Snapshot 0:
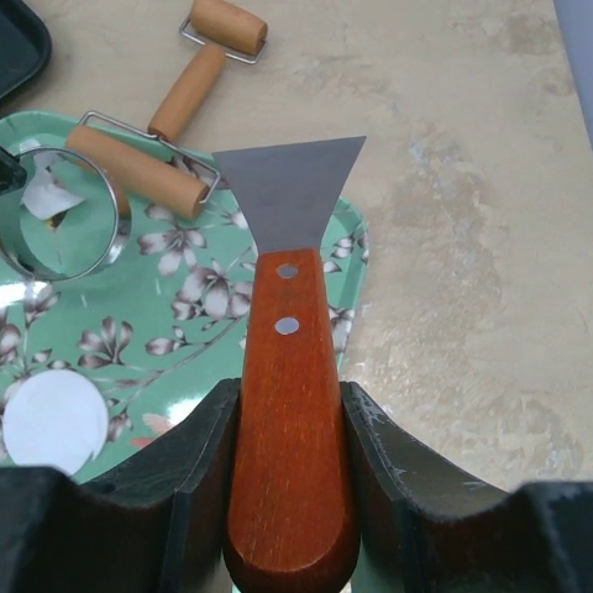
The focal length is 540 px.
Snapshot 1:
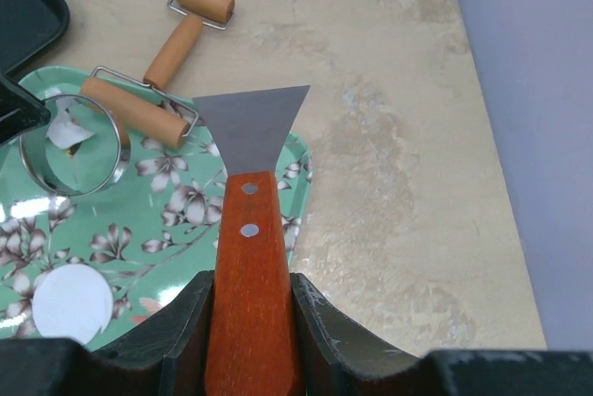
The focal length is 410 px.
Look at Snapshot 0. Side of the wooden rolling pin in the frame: left.
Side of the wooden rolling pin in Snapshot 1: left.
